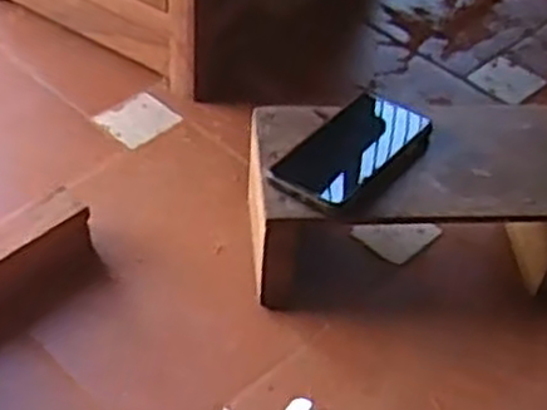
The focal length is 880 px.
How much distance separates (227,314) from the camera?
2.609 ft

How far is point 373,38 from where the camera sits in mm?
1146

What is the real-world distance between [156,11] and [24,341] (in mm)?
402

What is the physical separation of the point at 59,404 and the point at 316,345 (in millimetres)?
228

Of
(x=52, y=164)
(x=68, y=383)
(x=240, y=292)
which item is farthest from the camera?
(x=52, y=164)

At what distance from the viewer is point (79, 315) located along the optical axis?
782mm

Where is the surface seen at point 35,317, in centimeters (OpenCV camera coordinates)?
(-21.2, 10.1, 77.8)

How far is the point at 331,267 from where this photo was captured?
84.3 cm

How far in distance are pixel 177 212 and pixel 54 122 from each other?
195 millimetres

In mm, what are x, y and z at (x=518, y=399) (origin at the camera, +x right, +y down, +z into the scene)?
(205, 163, 734)

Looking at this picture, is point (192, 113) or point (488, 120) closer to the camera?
point (488, 120)

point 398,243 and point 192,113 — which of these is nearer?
point 398,243

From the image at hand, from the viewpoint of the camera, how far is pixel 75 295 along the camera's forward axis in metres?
0.794

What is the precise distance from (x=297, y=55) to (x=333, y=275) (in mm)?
336

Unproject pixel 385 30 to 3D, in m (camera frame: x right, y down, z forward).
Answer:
(0.142, -0.219, 1.154)

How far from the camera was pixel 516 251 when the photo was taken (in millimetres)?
857

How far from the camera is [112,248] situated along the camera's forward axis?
841mm

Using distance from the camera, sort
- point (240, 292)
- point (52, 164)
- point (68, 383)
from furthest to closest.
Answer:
point (52, 164)
point (240, 292)
point (68, 383)

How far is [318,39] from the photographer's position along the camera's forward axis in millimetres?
1094

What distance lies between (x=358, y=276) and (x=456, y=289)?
92 mm

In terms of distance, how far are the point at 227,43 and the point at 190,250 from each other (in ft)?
0.888

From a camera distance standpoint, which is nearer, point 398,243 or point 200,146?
point 398,243

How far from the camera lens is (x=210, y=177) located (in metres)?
0.931
